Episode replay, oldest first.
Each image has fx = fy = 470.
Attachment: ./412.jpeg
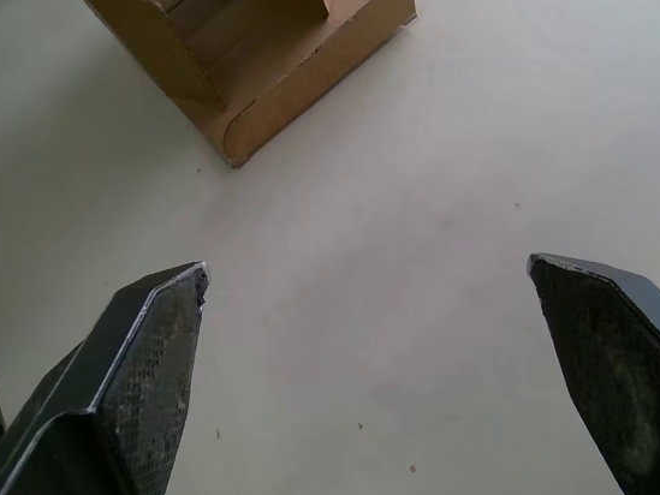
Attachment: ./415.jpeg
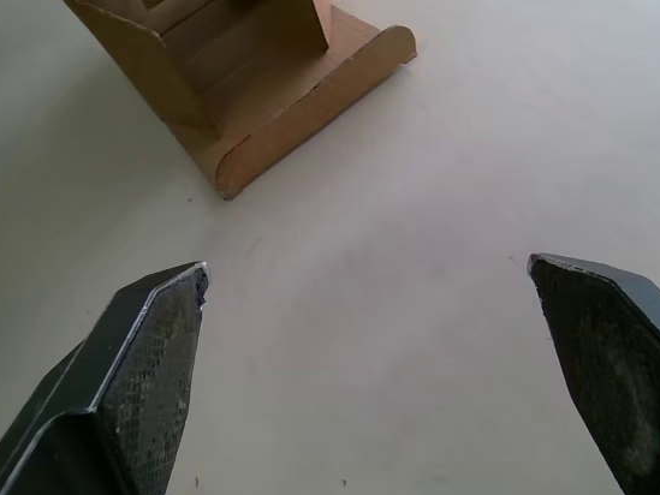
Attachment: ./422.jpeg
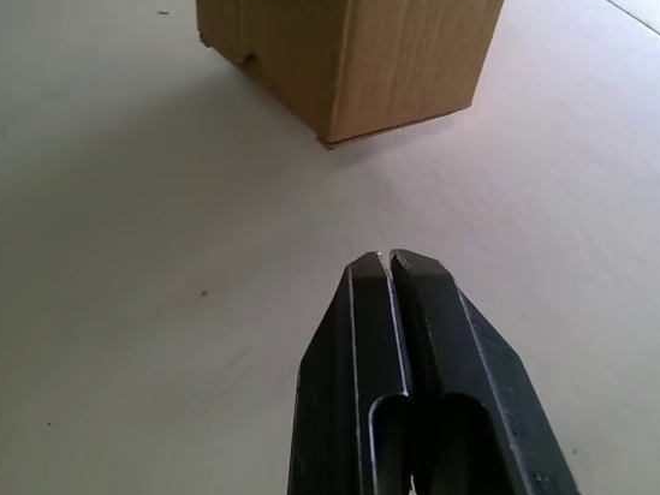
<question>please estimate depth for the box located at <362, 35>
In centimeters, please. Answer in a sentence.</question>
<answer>Seen from the camera, the box located at <362, 35> lies at a depth of 14.7 cm.</answer>
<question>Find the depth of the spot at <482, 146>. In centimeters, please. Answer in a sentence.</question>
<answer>The range from the camera to the spot at <482, 146> is 19.1 cm.</answer>
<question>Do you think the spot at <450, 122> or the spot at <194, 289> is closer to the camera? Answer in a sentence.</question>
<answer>Of the spot at <450, 122> and the spot at <194, 289>, the lower depth value goes to the spot at <194, 289>.</answer>
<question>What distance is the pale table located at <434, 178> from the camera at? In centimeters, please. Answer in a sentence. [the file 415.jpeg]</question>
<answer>As far as I can tell, the pale table located at <434, 178> is 15.6 cm from the camera.</answer>
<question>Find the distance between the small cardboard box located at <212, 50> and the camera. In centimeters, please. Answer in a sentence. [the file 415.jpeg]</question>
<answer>As far as I can tell, the small cardboard box located at <212, 50> is 22.2 cm from the camera.</answer>
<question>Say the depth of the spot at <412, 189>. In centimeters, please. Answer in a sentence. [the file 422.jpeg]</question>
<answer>The spot at <412, 189> has a depth from the camera of 17.4 cm.</answer>
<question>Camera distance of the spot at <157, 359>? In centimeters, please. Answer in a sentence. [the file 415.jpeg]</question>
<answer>From the lens, the spot at <157, 359> is about 7.1 cm away.</answer>
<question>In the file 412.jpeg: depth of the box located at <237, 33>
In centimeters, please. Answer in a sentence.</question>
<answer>The camera is separated from the box located at <237, 33> by 22.2 cm.</answer>
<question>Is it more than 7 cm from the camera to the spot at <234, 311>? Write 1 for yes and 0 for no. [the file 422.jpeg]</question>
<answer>1</answer>
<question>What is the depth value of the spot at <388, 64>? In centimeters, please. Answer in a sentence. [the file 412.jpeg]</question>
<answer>From the lens, the spot at <388, 64> is about 18.6 cm away.</answer>
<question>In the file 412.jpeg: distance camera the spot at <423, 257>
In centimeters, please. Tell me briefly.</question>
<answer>The spot at <423, 257> sits 13.9 cm from the camera.</answer>
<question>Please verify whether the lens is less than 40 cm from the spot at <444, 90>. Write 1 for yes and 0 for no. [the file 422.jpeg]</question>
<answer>1</answer>
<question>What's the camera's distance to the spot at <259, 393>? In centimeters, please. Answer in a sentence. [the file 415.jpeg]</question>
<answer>The estimated depth of the spot at <259, 393> from the camera is 13.2 cm.</answer>
